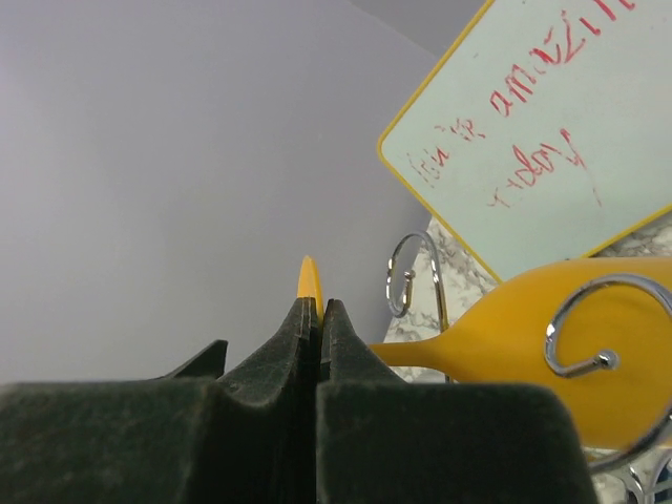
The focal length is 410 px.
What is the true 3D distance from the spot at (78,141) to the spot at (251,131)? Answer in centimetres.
26.6 centimeters
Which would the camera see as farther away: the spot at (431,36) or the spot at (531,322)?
The spot at (431,36)
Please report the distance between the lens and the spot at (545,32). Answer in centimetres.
39.7 centimeters
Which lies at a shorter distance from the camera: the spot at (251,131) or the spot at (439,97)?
The spot at (439,97)
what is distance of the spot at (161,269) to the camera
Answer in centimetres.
69.1 centimeters
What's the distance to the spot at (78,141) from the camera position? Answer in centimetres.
62.2 centimeters
